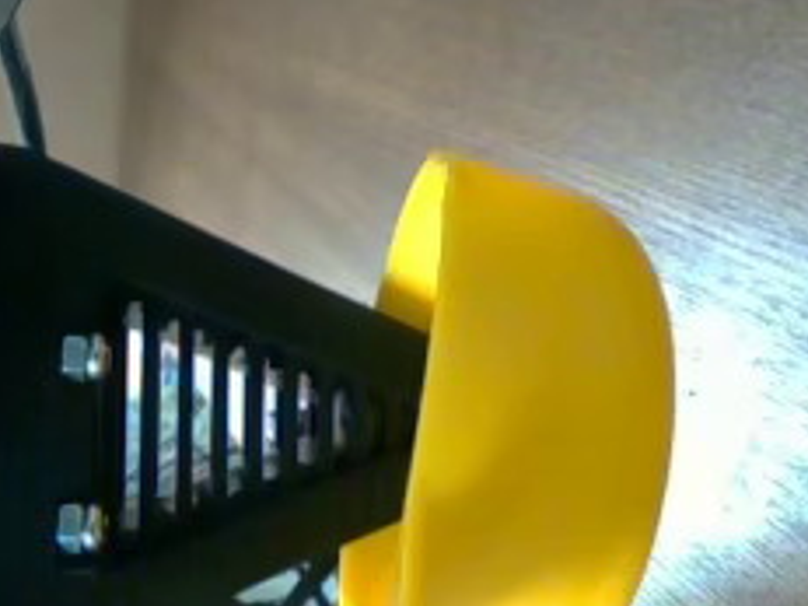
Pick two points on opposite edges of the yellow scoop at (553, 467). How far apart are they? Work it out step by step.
Real size ≈ 2.8 cm
Opposite edges: (415, 448), (661, 482)
Size in the image = √((661 − 415)² + (482 − 448)²) = 248 px
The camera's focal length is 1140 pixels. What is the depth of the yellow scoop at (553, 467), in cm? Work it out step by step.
Distance = focal length × real size ÷ size in the image = 1140 × 2.8 ÷ 248 = 12.9 cm
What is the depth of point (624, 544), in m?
0.13
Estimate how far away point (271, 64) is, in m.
0.54
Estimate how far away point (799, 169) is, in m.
0.26
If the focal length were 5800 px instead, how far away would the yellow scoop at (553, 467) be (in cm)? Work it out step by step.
Distance = focal length × real size ÷ size in the image = 5800 × 2.8 ÷ 248 = 65.5 cm
